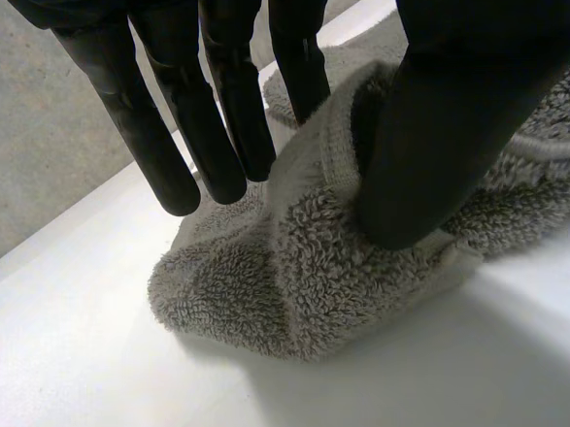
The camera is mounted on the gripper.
Tell me the distance from the camera to the surface at (50,127).
(1) 0.556 meters
(2) 1.027 meters

1

the surface at (62,257) vs the surface at (97,179), which is further away
(1) the surface at (97,179)
(2) the surface at (62,257)

1

Compared with the surface at (11,40), is the surface at (37,228) closer to the camera?
(1) Yes
(2) No

2

Quick one: depth of the surface at (38,50)?
(1) 0.522 meters
(2) 0.327 meters

1

Work out how far the surface at (62,257) is from the surface at (11,40).
(1) 0.321 meters
(2) 0.477 meters

1

I want to know how far the surface at (80,159) is from the camera.
(1) 0.584 meters
(2) 0.267 meters
(3) 0.395 meters
(4) 0.864 meters

1

Work out how far the surface at (38,50) is from the surface at (50,127).
(1) 0.177 meters
(2) 0.103 meters

2

What is the Euclidean distance between the surface at (97,179) and the surface at (80,159)?
(1) 0.038 meters
(2) 0.026 meters
(3) 0.054 meters

1

